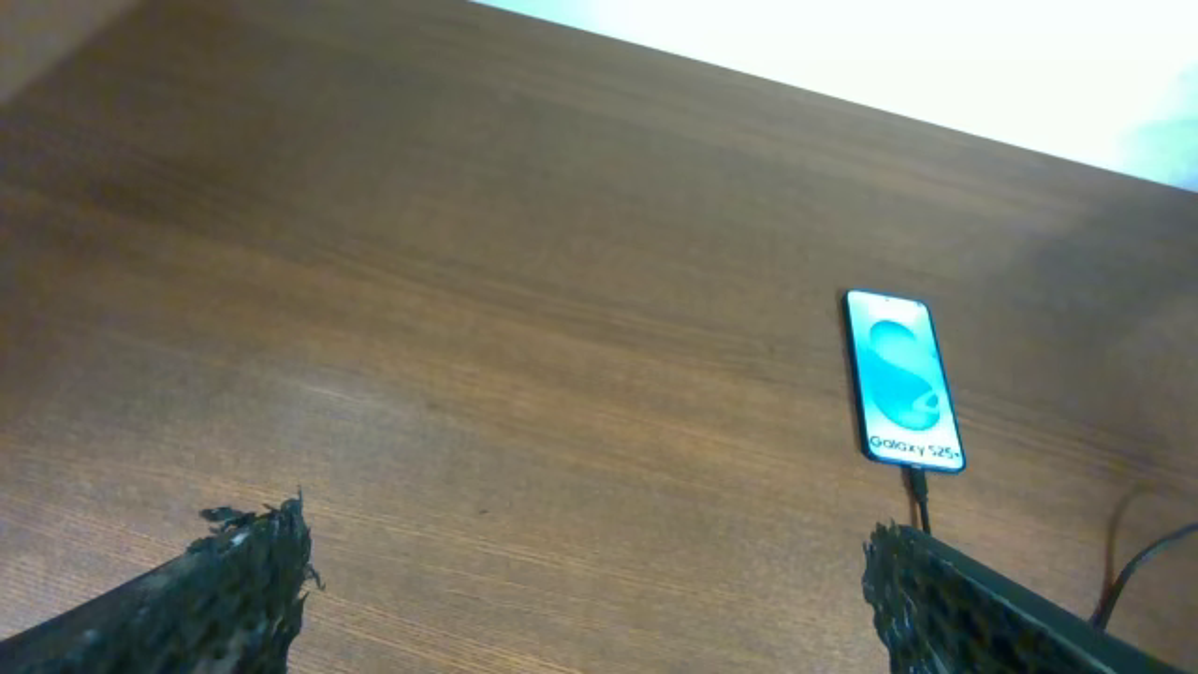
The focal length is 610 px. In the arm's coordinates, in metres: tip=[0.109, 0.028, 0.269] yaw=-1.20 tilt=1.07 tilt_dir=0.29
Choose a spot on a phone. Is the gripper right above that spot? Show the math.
Phone: at (901, 382)
Going straight down, the gripper lands: below the picture
Gap right in the picture ≈ 0.282 m
Gap up in the picture ≈ 0.215 m
Picture right, in the arm's axes = (cos(yaw), sin(yaw)) = (cos(-1.20), sin(-1.20)) = (0.362, -0.932)
Picture up, in the arm's axes = (-sin(yaw), cos(yaw)) = (0.932, 0.362)
Move = gap right · picture right + gap up · picture up = 0.282 · (0.362, -0.932) + 0.215 · (0.932, 0.362) = (0.302, -0.185) m
New position = tip + move = (0.109, 0.028) + (0.302, -0.185) = (0.411, -0.157) m
Distance to move = √(0.302² + (-0.185)²) = 0.354 m
Lined up (within 0.02 m)? 0.354 ≥ 0.02, so no
